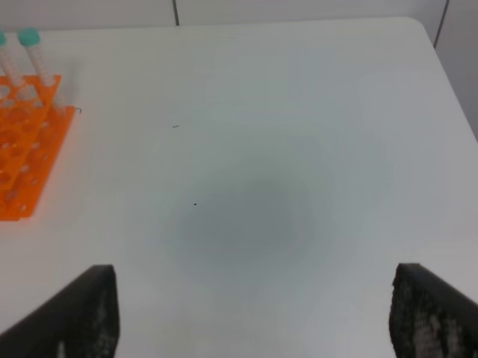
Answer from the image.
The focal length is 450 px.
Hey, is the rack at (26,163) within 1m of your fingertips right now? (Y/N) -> Y.
